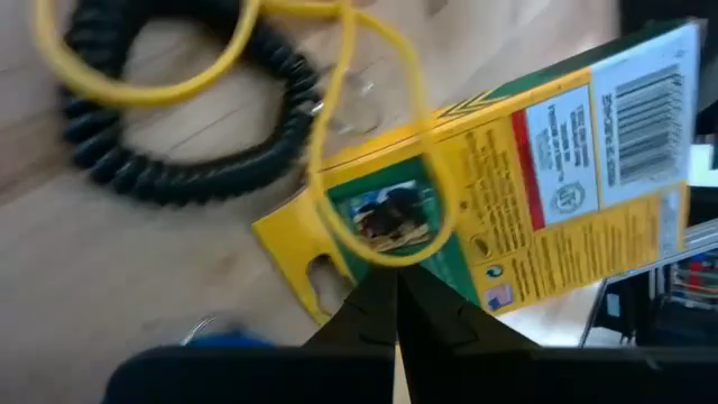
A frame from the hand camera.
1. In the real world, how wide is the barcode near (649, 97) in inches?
0.6
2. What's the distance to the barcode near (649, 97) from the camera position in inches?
3.4
